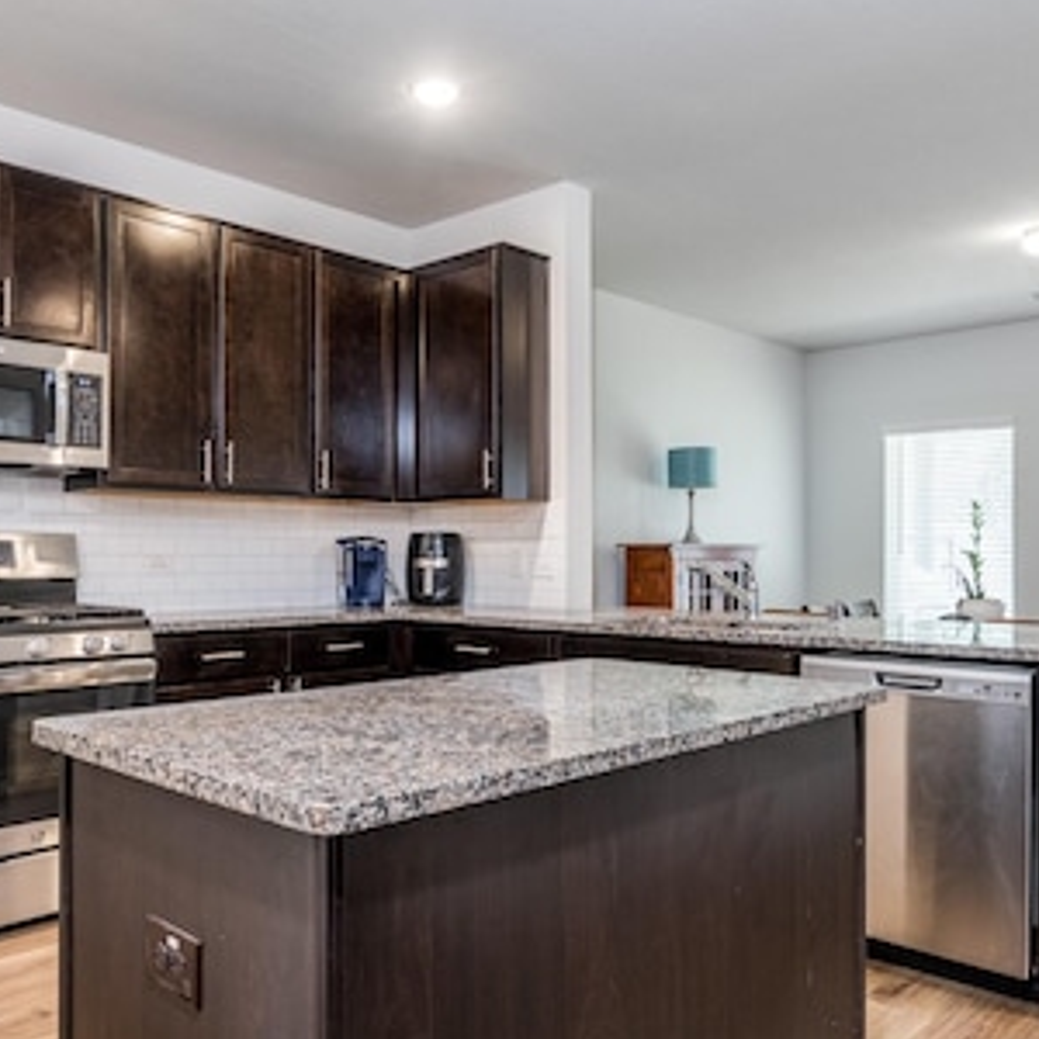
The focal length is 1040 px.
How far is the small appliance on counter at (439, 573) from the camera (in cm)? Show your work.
Endpoints: (435, 530), (435, 606)
Physical size ≈ 33.6 cm
Apparent size = 606 - 530 = 76 px
Depth = focal length * physical size / apparent size = 1040 * 33.6 / 76 = 459.8 cm
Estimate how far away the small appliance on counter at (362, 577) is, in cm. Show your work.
Endpoints: (362, 535), (362, 610)
Physical size ≈ 32.8 cm
Apparent size = 610 - 535 = 75 px
Depth = focal length * physical size / apparent size = 1040 * 32.8 / 75 = 454.8 cm
